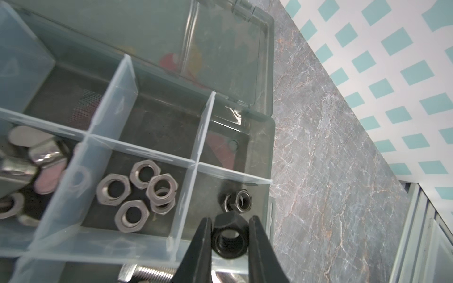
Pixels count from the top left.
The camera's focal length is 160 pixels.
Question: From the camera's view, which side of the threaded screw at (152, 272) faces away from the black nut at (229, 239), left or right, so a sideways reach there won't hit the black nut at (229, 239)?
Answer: left

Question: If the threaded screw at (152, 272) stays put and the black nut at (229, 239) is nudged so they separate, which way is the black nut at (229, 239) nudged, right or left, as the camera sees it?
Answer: right

